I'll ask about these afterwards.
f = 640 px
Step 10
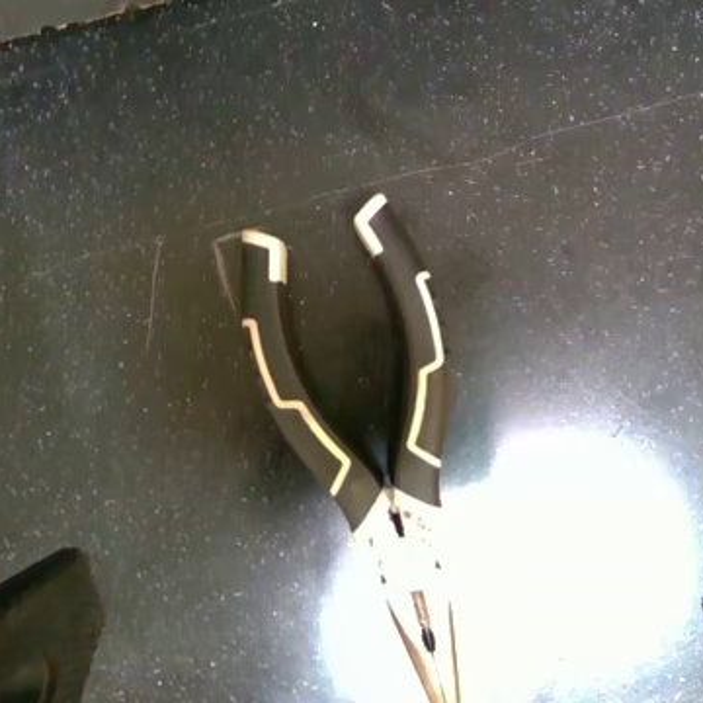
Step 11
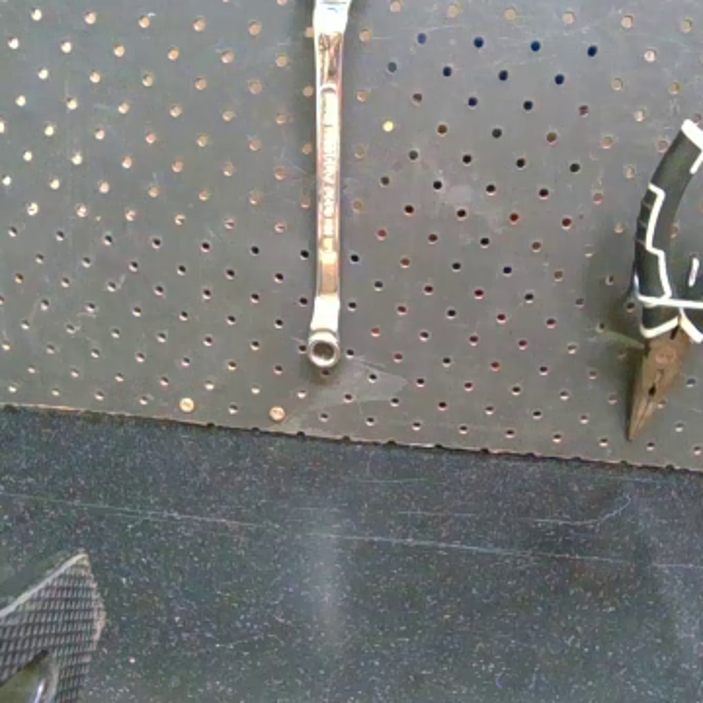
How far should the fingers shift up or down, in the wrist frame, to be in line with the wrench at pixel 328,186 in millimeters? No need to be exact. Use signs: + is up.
9

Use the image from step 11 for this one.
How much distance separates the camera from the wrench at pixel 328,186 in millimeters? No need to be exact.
306

